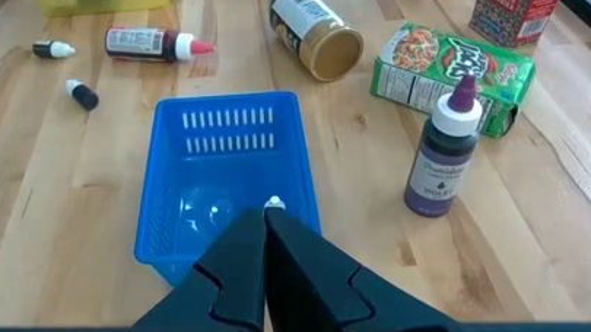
Query: Compute the depth of pixel x=219, y=278 in camera coordinates.
Result: 2.8 inches.
Query: Pixel x=342, y=159 and pixel x=396, y=191: distance?
Result: 2.1 inches.
Query: I want to know how far pixel x=552, y=214 is from the camera.
Result: 14.9 inches.
Query: Quick one: depth of pixel x=308, y=275?
Result: 2.9 inches.
Query: please estimate depth for pixel x=396, y=191
Result: 15.3 inches.
Query: Distance of pixel x=543, y=271 from the lens?
Result: 13.6 inches.
Query: Compare the depth of pixel x=342, y=159 and pixel x=531, y=28. Which is farther?
Result: Pixel x=531, y=28.
